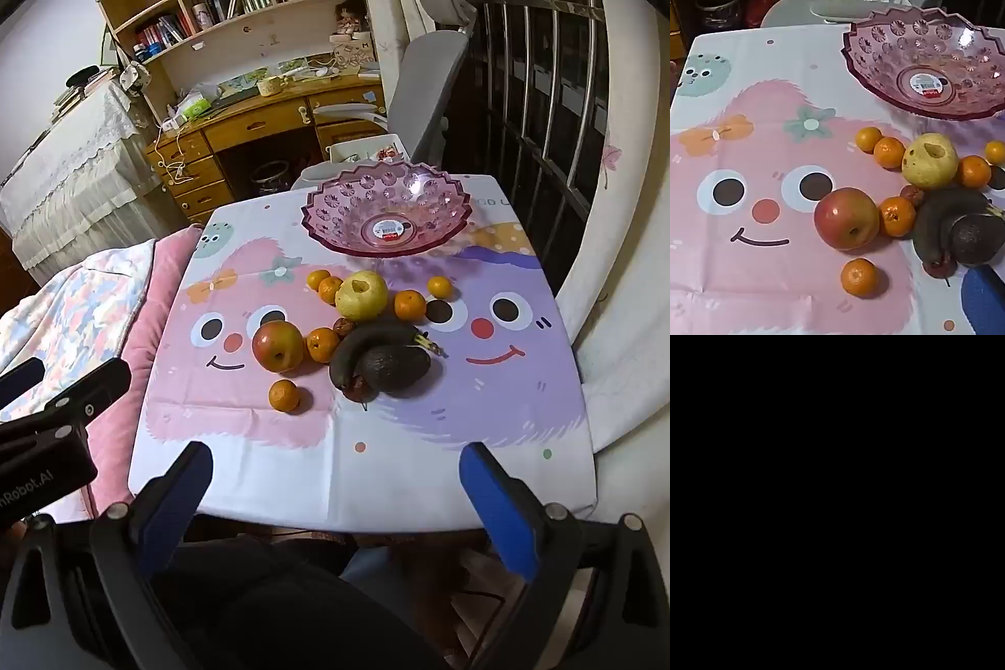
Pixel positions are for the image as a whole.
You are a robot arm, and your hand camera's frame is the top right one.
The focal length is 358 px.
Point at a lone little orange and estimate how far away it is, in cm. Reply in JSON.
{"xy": [860, 278], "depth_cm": 34.7}
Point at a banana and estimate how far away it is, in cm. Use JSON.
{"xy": [944, 220], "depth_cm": 37.5}
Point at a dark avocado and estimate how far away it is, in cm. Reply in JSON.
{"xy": [977, 238], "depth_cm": 34.4}
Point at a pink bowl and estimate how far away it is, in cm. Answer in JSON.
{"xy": [932, 63], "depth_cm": 56.9}
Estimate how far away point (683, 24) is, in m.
1.448
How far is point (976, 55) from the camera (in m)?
0.532
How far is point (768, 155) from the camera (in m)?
0.480
